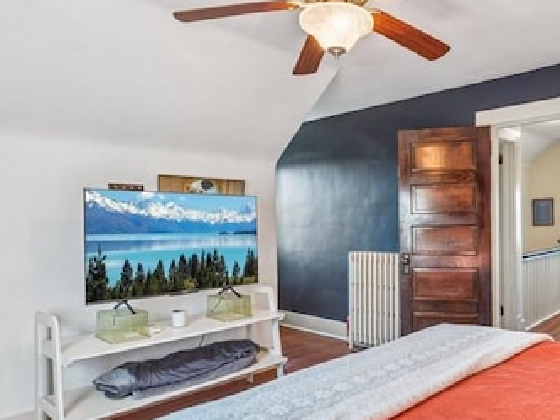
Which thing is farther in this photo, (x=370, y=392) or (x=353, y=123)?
(x=353, y=123)

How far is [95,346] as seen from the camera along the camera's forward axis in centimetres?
297

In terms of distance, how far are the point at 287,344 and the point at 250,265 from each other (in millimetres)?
1557

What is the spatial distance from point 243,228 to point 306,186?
1.99 meters

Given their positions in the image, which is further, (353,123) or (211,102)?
(353,123)

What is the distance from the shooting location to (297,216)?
557 centimetres

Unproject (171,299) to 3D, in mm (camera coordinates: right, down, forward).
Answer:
(-749, 649, 3713)

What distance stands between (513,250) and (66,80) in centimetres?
383

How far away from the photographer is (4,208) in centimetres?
311

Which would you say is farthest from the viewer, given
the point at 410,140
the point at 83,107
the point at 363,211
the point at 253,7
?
the point at 363,211

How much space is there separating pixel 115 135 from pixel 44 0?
107 cm

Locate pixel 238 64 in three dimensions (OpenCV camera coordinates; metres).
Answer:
(-0.25, -0.96, 3.25)

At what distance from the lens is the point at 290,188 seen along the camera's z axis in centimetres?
568

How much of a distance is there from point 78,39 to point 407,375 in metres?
2.35

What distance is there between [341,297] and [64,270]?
8.68ft

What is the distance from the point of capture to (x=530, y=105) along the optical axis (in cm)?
327

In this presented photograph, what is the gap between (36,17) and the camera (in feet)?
8.39

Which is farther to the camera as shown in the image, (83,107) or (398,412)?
(83,107)

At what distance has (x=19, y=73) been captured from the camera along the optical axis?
9.22ft

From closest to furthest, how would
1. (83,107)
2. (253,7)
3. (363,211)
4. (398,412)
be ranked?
(398,412) < (253,7) < (83,107) < (363,211)

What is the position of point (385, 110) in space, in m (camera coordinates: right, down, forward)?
(1.04, -0.97, 4.52)

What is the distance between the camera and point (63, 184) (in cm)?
331

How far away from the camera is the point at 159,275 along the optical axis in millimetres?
3244
